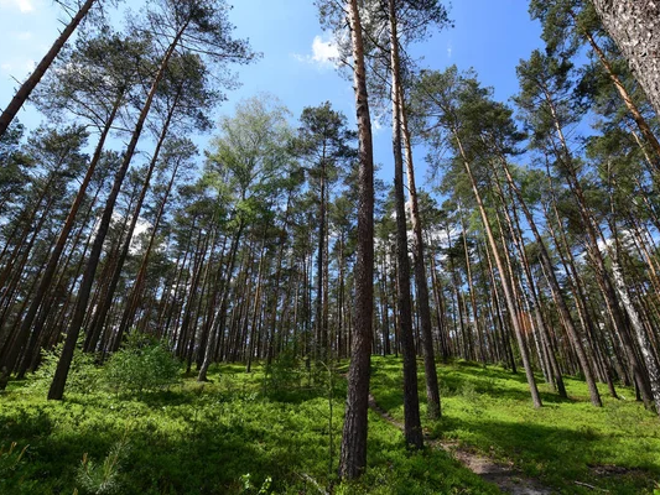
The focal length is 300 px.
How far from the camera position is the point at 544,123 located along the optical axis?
14226mm

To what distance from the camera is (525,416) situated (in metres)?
10.3

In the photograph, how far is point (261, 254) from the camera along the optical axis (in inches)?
855

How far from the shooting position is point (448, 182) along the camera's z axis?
710 inches

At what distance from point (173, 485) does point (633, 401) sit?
774 inches

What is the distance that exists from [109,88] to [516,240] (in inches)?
775

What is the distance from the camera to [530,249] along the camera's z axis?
80.3 feet

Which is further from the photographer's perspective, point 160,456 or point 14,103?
point 14,103

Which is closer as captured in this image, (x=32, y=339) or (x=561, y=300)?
(x=561, y=300)

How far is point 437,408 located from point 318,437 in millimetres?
4282

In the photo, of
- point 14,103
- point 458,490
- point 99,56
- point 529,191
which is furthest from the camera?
point 529,191

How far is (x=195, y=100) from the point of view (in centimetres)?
1364

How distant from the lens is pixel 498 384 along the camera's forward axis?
52.0 feet

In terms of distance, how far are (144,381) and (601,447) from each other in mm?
13250

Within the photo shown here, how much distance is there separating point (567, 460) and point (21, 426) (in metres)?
11.6

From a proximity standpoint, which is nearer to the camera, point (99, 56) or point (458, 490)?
point (458, 490)

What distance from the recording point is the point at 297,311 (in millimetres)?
32593

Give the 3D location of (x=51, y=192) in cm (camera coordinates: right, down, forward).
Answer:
(-1760, -350, 2009)

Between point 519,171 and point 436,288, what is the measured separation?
11824mm

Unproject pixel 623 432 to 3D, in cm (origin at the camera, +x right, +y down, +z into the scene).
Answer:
(883, 556, 872)

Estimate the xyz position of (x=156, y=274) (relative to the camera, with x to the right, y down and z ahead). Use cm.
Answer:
(-1618, 250, 2930)

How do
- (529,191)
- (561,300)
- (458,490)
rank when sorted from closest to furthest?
(458,490), (561,300), (529,191)

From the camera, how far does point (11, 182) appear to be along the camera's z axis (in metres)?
18.6
